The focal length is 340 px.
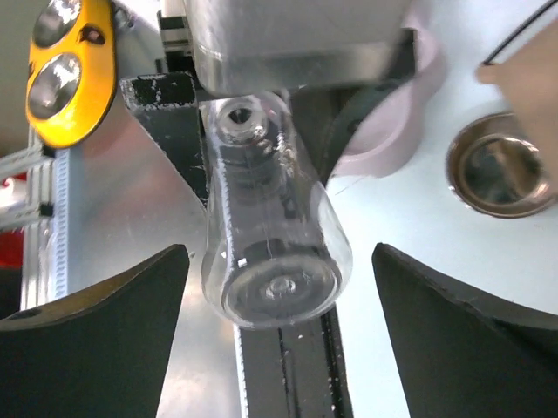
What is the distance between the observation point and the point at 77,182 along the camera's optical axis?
656 millimetres

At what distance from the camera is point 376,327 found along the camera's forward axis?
1.366 ft

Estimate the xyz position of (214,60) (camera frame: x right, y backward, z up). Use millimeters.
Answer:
(-14, -69, 31)

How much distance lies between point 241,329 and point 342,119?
0.397 m

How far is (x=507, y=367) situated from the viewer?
2.38 inches

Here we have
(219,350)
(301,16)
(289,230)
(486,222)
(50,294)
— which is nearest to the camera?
(301,16)

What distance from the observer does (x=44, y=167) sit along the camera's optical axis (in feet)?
2.298

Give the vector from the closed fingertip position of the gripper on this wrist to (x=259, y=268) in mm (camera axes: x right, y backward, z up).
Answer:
(-8, 16, -6)

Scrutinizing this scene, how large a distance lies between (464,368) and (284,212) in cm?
8.7

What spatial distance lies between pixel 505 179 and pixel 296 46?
0.403m

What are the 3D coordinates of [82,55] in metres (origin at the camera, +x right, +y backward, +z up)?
(-0.367, -0.617, 0.286)

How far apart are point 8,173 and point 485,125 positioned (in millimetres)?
870

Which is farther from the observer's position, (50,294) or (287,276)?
(50,294)

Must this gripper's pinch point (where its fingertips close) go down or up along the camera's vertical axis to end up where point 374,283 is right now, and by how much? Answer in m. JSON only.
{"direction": "down", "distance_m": 0.074}

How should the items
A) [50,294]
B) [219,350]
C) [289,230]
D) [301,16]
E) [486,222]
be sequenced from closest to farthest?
[301,16] < [289,230] < [486,222] < [219,350] < [50,294]

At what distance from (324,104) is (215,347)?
435mm

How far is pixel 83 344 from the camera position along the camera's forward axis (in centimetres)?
7.2

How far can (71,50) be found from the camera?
0.630 m

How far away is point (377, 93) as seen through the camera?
0.140 metres

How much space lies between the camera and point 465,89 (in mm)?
420

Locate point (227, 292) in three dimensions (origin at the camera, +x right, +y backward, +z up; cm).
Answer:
(-2.2, -13.7, -3.3)

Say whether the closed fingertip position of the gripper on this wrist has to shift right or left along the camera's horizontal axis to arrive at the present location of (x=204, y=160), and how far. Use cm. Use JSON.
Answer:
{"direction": "left", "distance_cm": 3.5}

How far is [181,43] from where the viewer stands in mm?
110

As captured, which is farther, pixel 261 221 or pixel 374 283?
pixel 374 283

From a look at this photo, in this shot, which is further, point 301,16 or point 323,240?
point 323,240

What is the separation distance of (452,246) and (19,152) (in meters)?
0.813

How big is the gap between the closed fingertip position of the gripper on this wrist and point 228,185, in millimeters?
37
